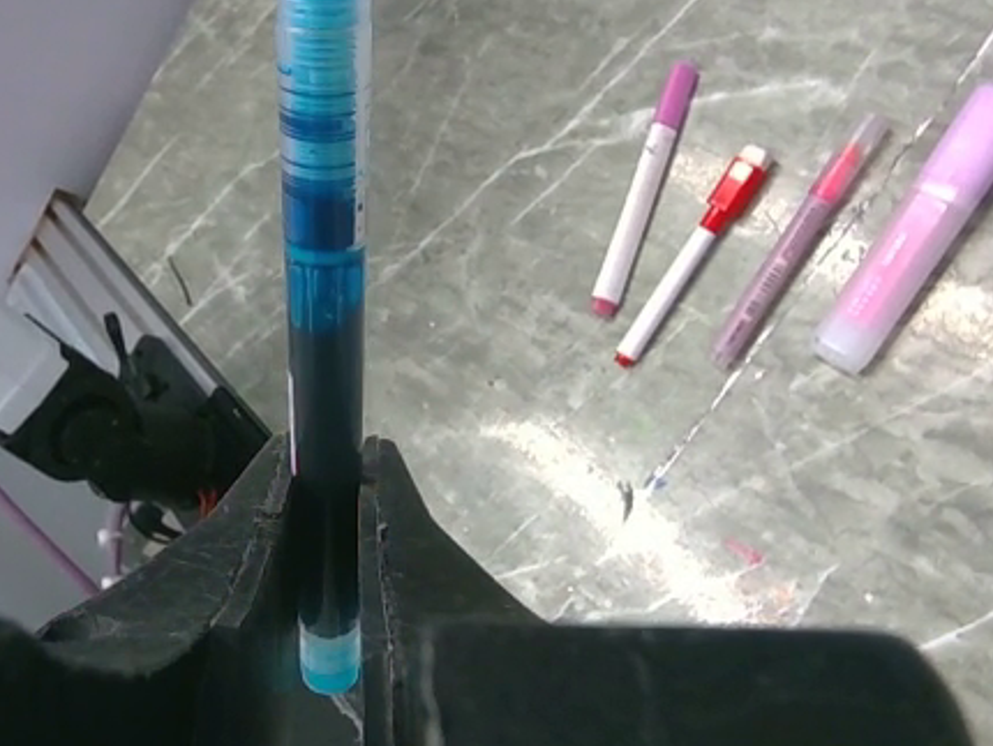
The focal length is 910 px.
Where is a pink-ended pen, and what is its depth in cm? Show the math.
Pixel: (640, 190)
Edge pixels: (602, 314), (688, 63)
Apparent size = √((688 - 602)² + (314 - 63)²) = 265 px
Physical size ≈ 12.4 cm
Depth = focal length · physical size / apparent size = 910 · 12.4 / 265 = 42.6 cm
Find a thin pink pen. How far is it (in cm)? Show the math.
Pixel: (797, 241)
Edge pixels: (716, 363), (880, 117)
Apparent size = √((880 - 716)² + (363 - 117)²) = 296 px
Physical size ≈ 11.8 cm
Depth = focal length · physical size / apparent size = 910 · 11.8 / 296 = 36.3 cm
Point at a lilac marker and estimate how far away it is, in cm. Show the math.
Pixel: (929, 232)
Edge pixels: (898, 207), (953, 245)
Apparent size = √((953 - 898)² + (245 - 207)²) = 67 px
Physical size ≈ 2.4 cm
Depth = focal length · physical size / apparent size = 910 · 2.4 / 67 = 32.6 cm
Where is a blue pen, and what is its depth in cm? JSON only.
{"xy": [322, 144], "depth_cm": 9.8}
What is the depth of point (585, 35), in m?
0.469
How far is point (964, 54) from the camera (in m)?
0.357
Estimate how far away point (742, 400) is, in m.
0.388
